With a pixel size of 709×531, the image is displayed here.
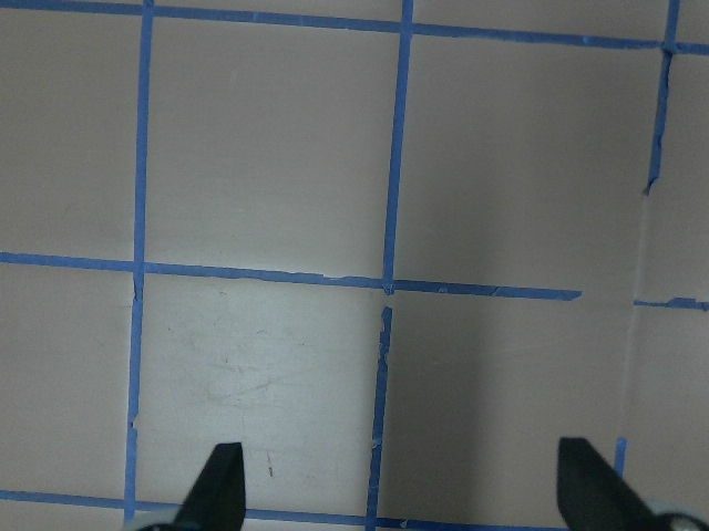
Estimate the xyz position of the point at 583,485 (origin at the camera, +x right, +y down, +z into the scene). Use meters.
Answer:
(0.056, 0.054, 0.128)

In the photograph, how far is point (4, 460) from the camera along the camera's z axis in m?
0.510

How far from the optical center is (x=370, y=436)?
1.664 ft

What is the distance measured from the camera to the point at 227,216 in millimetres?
491

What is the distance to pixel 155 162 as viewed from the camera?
19.16 inches

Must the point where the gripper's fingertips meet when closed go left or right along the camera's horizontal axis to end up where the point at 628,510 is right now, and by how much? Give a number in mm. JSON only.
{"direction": "right", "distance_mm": 46}

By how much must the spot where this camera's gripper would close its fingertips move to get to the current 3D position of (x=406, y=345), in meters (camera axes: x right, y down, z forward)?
(0.035, 0.019, 0.340)

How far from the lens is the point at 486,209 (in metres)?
0.490

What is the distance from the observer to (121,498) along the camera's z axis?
0.513 meters

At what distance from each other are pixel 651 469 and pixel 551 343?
0.166 m

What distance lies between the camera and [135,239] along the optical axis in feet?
1.616

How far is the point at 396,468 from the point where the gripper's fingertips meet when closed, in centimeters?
37.8

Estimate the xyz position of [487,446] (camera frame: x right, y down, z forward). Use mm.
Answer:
(129, 177, 508)

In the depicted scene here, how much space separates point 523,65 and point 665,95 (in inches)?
5.40

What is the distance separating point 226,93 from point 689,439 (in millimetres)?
563

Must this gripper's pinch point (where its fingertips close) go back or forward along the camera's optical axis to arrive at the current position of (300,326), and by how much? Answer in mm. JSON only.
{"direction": "forward", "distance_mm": 339}

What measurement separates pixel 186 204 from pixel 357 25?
231 mm

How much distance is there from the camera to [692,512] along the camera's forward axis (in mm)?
513

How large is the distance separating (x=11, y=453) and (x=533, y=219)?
56.2 centimetres

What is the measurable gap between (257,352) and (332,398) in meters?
0.087

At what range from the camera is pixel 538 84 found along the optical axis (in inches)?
18.93

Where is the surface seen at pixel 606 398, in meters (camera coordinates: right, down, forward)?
(0.244, 0.129, 0.504)
